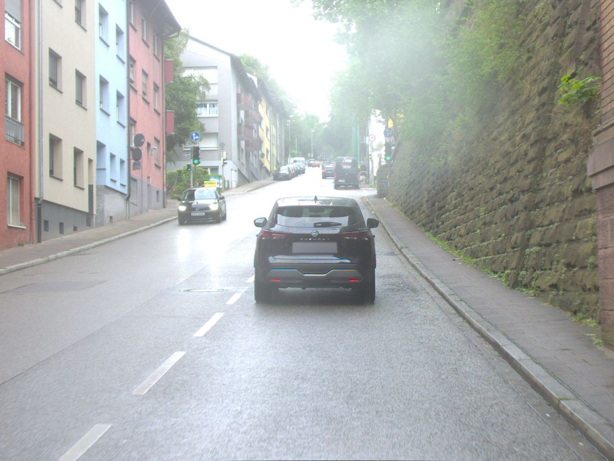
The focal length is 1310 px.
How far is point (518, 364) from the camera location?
42.5ft

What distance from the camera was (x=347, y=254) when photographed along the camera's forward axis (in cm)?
1879

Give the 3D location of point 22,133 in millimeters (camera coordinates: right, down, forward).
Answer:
(-7967, -2691, 37010)

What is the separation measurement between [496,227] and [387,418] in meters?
17.4

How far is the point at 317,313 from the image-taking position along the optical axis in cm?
1875

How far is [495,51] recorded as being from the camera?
1155 inches

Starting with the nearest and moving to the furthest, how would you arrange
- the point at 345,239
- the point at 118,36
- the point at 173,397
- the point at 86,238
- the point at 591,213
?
the point at 173,397
the point at 591,213
the point at 345,239
the point at 86,238
the point at 118,36

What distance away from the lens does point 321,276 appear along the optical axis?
18.7 metres

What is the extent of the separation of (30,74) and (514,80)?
663 inches

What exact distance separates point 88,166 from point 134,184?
8.37m

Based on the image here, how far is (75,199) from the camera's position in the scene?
43.0 meters

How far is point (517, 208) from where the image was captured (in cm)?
2379

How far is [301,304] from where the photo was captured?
1877cm

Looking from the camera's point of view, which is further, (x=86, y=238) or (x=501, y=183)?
(x=86, y=238)

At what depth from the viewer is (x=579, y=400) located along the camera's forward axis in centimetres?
1023

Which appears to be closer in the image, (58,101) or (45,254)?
(45,254)

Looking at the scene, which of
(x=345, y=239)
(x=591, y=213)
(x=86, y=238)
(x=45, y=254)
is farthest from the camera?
(x=86, y=238)

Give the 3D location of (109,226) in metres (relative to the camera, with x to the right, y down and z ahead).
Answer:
(-7.38, -0.16, 49.35)

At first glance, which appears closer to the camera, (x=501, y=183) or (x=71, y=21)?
(x=501, y=183)

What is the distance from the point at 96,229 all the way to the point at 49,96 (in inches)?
328

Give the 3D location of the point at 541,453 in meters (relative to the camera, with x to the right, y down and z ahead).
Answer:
(1.51, 1.42, 8.41)

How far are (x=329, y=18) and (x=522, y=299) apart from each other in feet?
161

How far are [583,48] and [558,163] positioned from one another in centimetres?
178
